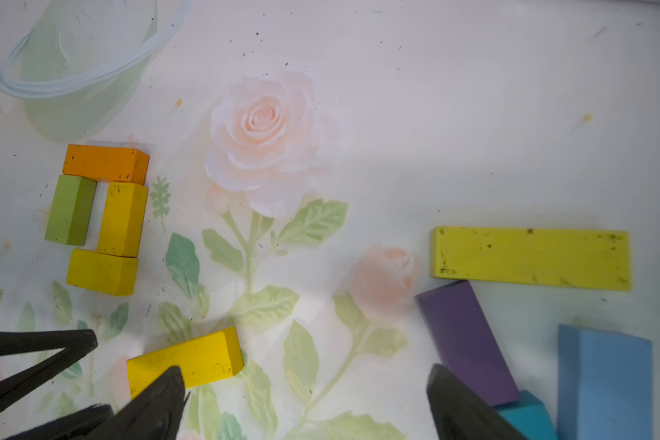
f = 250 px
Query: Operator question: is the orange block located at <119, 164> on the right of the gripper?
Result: nope
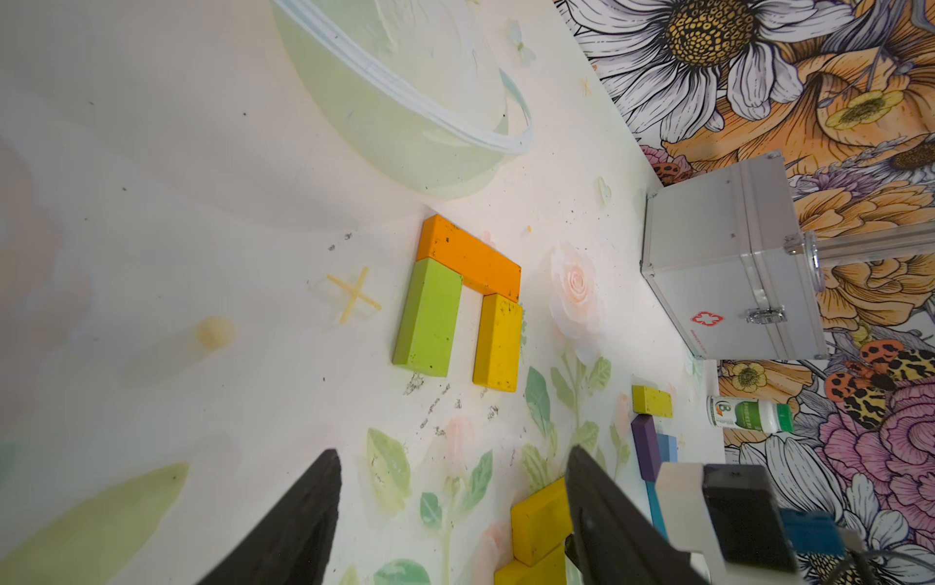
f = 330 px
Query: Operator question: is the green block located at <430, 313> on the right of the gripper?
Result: nope
